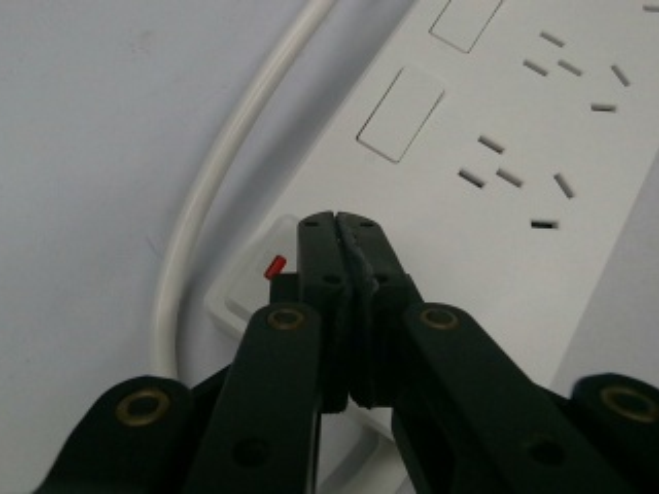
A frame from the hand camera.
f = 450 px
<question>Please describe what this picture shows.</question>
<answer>A black two-fingered gripper is positioned over a white power strip with several outlets and a red indicator, with a white cord lying beside it on a pale surface.</answer>
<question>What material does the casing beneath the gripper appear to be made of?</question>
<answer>It appears to be made of plastic.</answer>
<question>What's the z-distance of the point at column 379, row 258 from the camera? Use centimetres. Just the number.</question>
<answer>8.6</answer>
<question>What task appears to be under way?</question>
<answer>Possibly operating a power strip</answer>
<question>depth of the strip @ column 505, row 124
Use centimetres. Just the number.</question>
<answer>13.1</answer>
